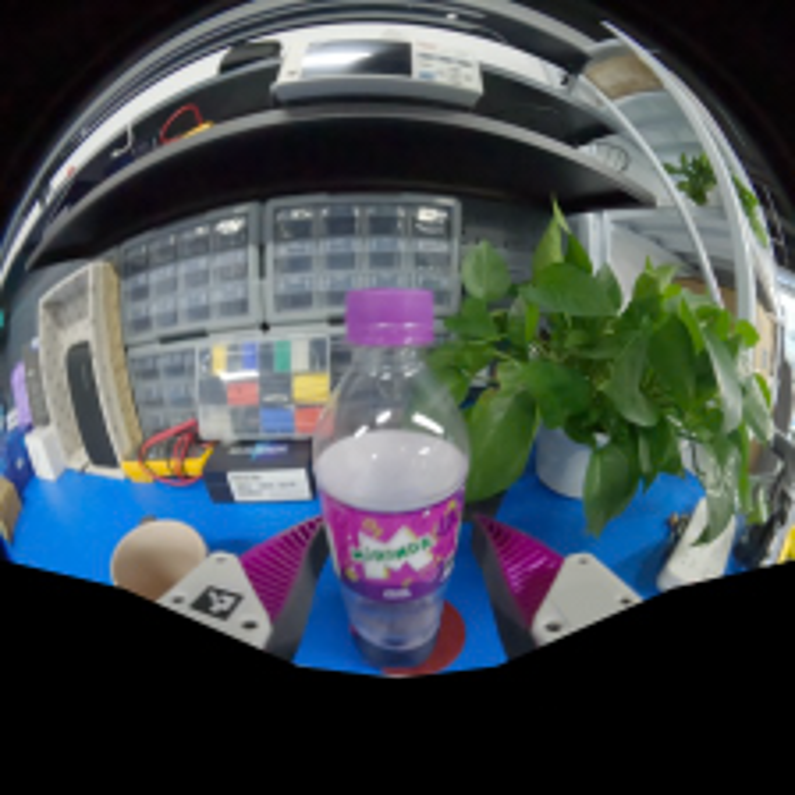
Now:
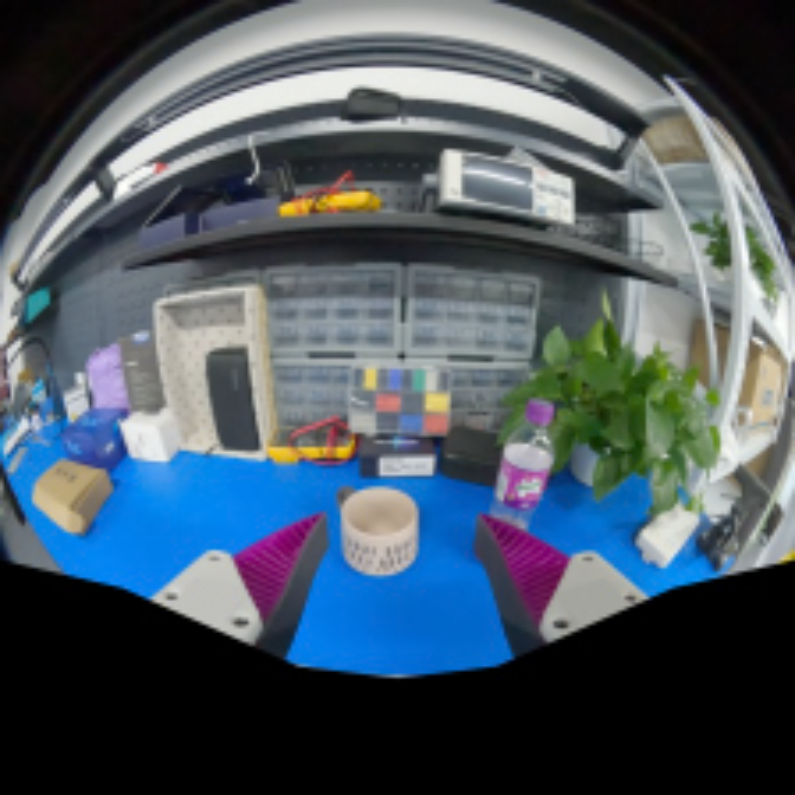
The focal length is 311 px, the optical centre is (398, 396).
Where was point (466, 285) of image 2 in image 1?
[347, 216]
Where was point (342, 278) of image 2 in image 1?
[190, 235]
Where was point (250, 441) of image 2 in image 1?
[108, 455]
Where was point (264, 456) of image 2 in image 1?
[123, 473]
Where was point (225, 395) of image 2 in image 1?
[80, 398]
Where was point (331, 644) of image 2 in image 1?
out of view
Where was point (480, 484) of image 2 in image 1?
hidden
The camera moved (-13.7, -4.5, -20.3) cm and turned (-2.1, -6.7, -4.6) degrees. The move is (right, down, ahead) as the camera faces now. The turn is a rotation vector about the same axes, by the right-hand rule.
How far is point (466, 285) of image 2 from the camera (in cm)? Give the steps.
Same point in image 1: (347, 216)
Lens distortion: too large to triangulate
Depth by eye ≈ 56.6 cm
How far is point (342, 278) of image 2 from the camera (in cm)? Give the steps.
Same point in image 1: (190, 235)
Lens distortion: too large to triangulate
Depth by eye ≈ 55.4 cm
